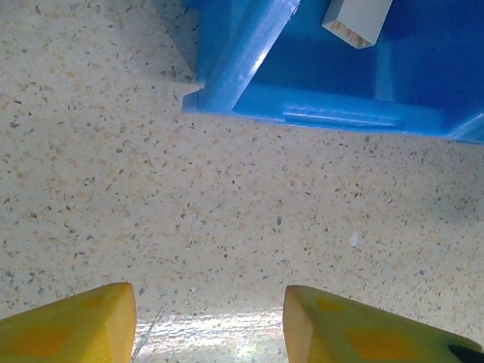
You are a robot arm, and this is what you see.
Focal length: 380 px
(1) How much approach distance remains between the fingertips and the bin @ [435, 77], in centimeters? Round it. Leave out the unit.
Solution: 14
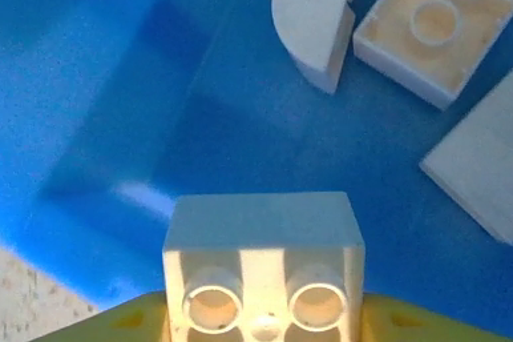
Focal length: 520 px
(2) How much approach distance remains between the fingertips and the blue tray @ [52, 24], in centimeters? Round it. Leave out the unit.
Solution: 4
